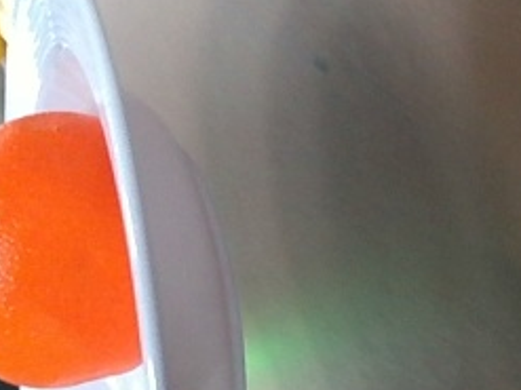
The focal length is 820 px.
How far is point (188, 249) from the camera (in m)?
0.171
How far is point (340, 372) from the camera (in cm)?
30.5
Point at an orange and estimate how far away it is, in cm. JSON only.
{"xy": [39, 237], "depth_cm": 18.1}
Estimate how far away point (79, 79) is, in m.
0.245
